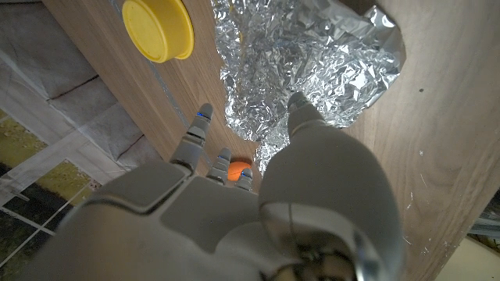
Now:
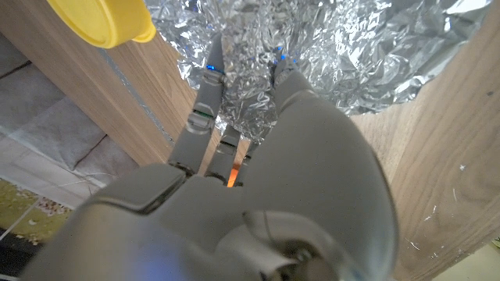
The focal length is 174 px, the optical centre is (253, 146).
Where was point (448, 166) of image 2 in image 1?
[410, 152]
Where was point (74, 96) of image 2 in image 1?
[124, 102]
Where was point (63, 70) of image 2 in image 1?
[121, 81]
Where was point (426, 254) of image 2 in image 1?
[419, 249]
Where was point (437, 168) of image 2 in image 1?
[403, 154]
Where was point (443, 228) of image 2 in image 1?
[424, 217]
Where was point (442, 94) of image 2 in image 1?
[390, 92]
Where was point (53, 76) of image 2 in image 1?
[112, 86]
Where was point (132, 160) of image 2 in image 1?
[161, 158]
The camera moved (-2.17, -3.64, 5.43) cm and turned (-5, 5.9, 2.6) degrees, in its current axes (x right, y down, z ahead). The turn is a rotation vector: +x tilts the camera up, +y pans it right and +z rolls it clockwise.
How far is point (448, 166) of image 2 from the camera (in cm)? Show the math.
Match in image 1: (410, 152)
Lens distortion: small
With the camera's turn undone = (410, 152) rotated by (5, -5.9, -2.6) degrees = (380, 131)
Shift in x = 380 - 448 = -68 px
Pixels from centre = 380 - 253 = 127 px
Depth = (focal length * move right - pixels from centre * move ahead) / shift = (174 * (-2.17) - 127 * 5.43) / (-68) = (-377.58 - 689.61) / (-68) = -1067.19 / (-68) = 15.7 cm
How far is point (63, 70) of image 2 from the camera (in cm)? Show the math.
Match in image 1: (121, 81)
Lens distortion: small, but non-square pixels can throw off triangulation
Estimated depth ~ 32.2 cm
